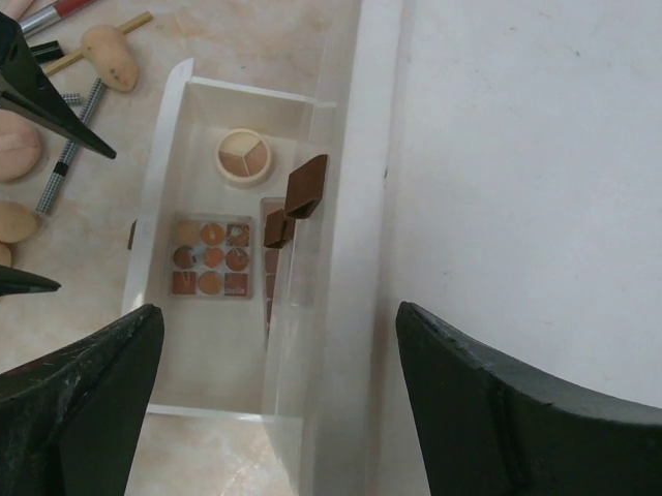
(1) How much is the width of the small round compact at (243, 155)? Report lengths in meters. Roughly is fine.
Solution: 0.05
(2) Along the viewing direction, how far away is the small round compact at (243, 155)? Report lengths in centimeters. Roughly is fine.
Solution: 38
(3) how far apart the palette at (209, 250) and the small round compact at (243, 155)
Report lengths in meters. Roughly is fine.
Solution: 0.09
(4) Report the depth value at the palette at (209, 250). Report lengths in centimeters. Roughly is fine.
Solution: 37
